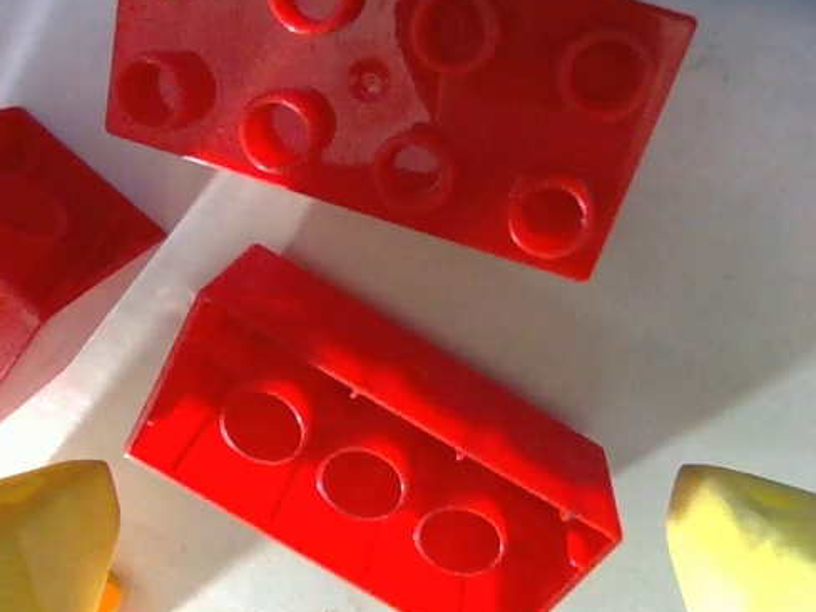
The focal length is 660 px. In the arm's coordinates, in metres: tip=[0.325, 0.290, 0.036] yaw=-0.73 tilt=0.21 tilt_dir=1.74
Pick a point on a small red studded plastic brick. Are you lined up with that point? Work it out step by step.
Small red studded plastic brick: at (300, 410)
Spot straight below the gripper: (394, 494)
Error right in the image ≈ -0.012 m
Error up in the image ≈ 0.013 m
Image right, in the arm's axes = (cos(yaw), sin(yaw)) = (cos(-0.73), sin(-0.73)) = (0.745, -0.667)
Image up, in the arm's axes = (-sin(yaw), cos(yaw)) = (0.667, 0.745)
Move = error right * image right + error up * image up = -0.012 * (0.745, -0.667) + 0.013 * (0.667, 0.745) = (0.000, 0.018) m
New position = tip + move = (0.325, 0.290) + (0.000, 0.018) = (0.325, 0.308) m
Distance to move = sqrt(0.000^2 + 0.018^2) = 0.018 m
Lined up (within 0.02 m)? 0.018 < 0.02, so yes
